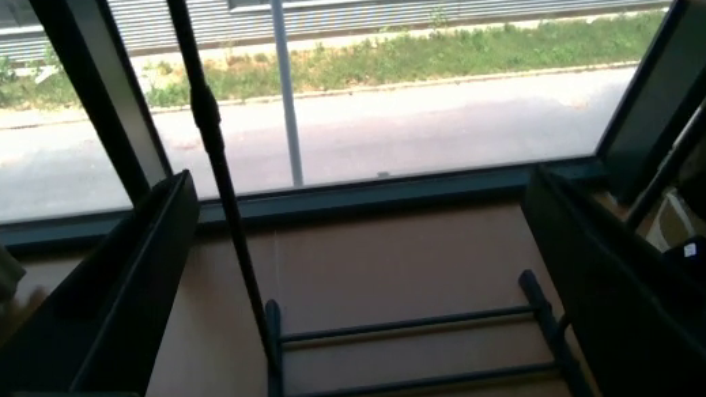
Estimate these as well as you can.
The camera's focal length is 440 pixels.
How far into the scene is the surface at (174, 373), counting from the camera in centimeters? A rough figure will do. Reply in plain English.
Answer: 93 cm or so.
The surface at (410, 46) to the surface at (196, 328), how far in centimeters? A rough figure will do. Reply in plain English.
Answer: They're about 83 cm apart.
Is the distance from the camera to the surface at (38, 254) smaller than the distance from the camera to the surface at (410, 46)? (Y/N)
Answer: N
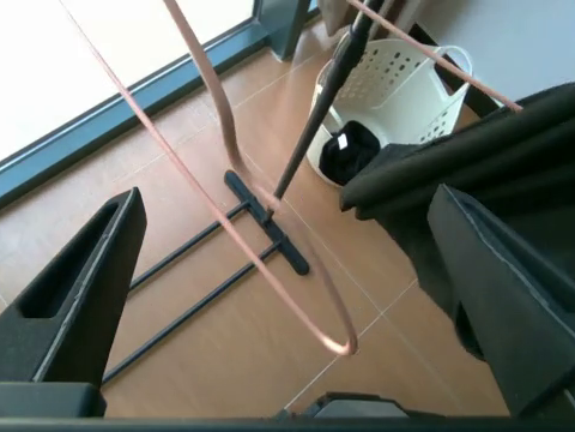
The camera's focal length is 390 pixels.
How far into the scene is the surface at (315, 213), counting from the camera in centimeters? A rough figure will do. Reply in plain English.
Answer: 129 cm or so.
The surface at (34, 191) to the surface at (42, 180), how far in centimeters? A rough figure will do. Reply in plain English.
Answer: They're about 4 cm apart.
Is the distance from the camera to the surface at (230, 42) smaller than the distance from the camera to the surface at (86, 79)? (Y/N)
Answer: N
